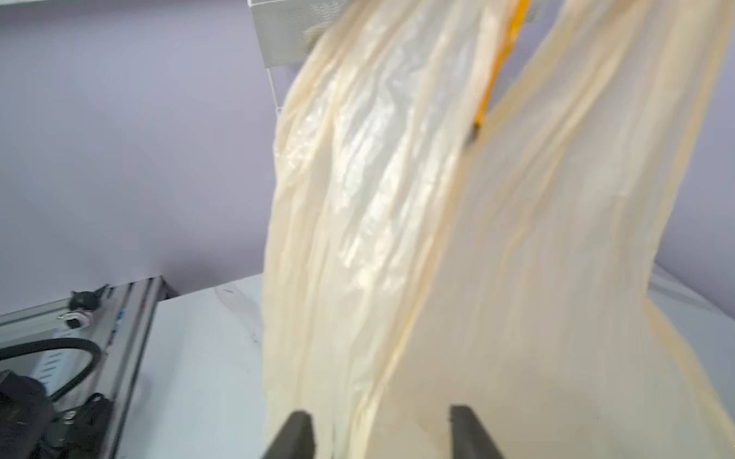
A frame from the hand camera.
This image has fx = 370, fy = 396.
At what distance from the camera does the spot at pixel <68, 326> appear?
About 0.526 meters
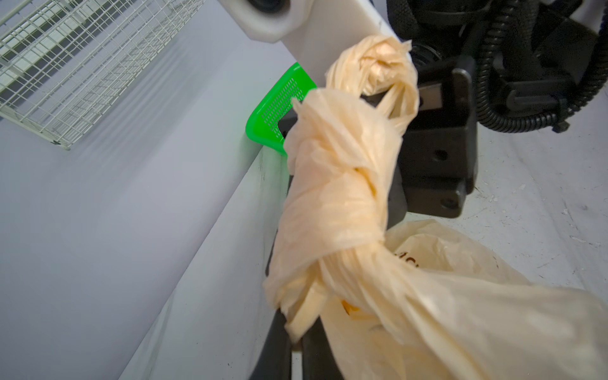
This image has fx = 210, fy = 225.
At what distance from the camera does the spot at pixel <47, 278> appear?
About 0.341 meters
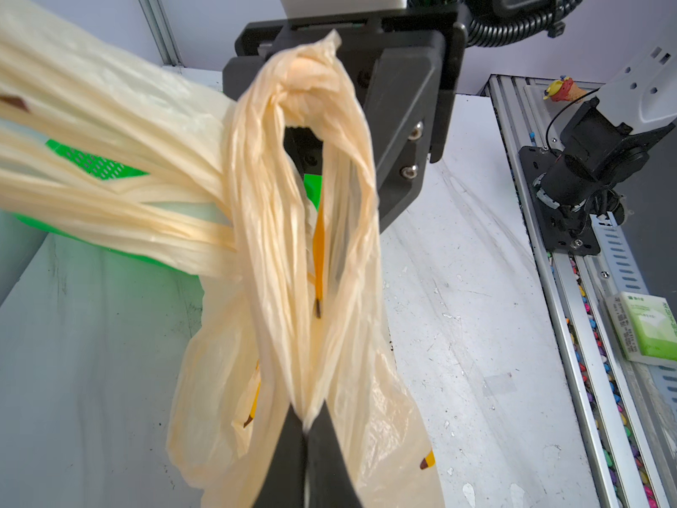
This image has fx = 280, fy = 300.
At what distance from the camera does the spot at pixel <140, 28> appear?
About 0.540 meters
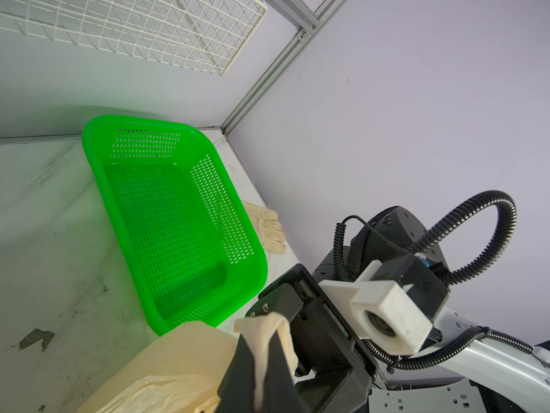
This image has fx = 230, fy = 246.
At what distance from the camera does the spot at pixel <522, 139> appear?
About 0.513 meters
